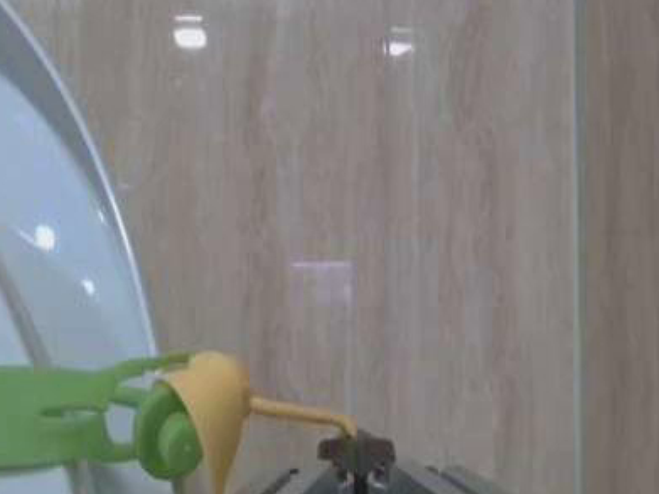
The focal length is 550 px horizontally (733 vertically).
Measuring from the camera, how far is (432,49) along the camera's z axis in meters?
0.521

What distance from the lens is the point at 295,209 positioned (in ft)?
1.617

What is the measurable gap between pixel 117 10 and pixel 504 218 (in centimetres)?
38.2

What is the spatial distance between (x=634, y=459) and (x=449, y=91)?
0.948 feet

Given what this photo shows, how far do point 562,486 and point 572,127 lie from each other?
250 mm

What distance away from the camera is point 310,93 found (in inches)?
19.99

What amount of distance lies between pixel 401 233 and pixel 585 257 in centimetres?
17.2

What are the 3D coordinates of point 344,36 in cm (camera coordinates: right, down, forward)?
(1.4, -14.7, 51.7)

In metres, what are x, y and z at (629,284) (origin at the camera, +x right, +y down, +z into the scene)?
(0.254, 0.024, 0.456)

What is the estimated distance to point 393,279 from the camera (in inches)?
19.26

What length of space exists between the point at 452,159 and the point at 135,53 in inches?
11.73

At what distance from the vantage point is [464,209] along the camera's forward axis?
1.647 ft

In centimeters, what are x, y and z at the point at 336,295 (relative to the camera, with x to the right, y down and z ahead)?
(0.6, 3.3, 48.4)

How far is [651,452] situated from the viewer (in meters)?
0.419

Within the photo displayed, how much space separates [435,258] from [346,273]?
82 millimetres

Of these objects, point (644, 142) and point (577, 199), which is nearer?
point (644, 142)

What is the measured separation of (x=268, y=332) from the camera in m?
0.477

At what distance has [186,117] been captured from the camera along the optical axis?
498 mm

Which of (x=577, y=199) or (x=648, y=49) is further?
(x=577, y=199)

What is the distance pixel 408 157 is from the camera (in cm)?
50.6
